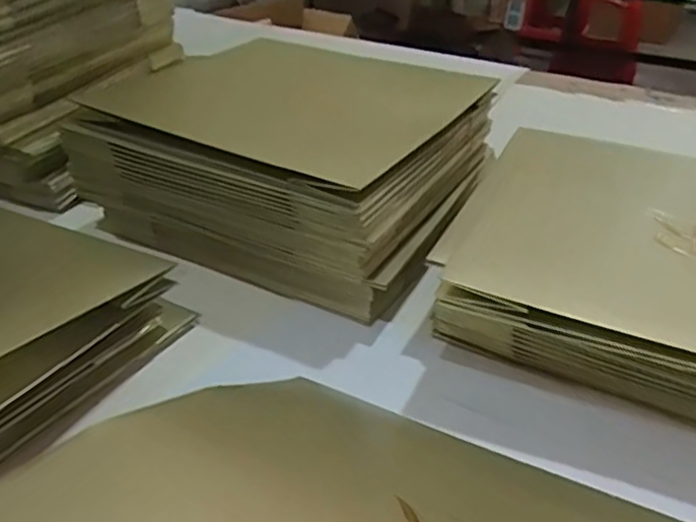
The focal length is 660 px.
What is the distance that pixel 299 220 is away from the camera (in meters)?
0.498

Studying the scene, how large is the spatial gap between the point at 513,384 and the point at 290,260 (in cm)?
20.0

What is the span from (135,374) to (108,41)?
463 millimetres

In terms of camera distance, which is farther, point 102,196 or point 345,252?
point 102,196

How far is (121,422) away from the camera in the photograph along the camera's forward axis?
29.2 cm

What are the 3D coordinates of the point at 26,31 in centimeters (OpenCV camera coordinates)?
(-33.1, -23.6, 67.9)

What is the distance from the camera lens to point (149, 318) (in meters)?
0.477

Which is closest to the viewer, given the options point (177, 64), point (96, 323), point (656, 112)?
point (96, 323)

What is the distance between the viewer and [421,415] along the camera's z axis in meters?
0.450

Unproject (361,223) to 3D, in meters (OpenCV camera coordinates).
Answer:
(0.010, -0.027, 0.474)

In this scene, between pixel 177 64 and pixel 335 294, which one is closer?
pixel 335 294

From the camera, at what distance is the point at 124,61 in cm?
79.7

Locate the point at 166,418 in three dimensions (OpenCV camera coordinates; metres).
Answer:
(-0.086, 0.075, 0.311)

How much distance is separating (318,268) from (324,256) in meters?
0.017

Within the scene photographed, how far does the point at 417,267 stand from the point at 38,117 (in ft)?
1.388

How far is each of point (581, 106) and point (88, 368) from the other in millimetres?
874

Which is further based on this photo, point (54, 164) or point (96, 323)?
point (54, 164)

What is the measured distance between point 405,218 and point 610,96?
68.5cm

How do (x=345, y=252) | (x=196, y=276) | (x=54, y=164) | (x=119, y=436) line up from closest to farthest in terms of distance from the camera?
1. (x=119, y=436)
2. (x=345, y=252)
3. (x=196, y=276)
4. (x=54, y=164)

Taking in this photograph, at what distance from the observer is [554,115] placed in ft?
3.415

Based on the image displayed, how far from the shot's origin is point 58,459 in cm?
27.3

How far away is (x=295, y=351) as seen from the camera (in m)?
0.506

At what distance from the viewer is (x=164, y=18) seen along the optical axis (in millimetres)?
850
